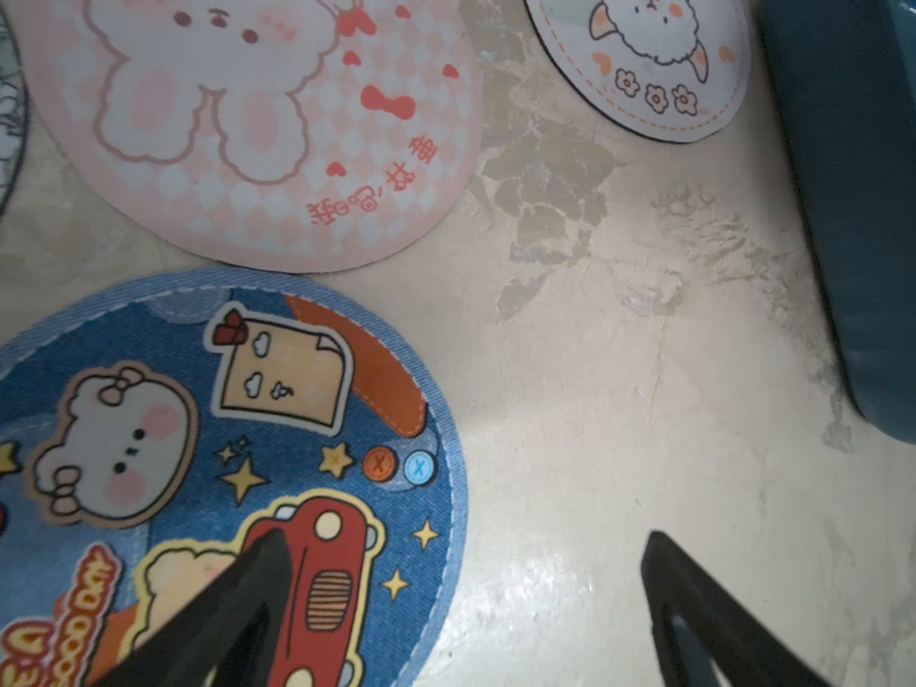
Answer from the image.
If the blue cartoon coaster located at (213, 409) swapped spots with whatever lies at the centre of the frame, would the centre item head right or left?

left

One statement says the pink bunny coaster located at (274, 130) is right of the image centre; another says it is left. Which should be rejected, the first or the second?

the first

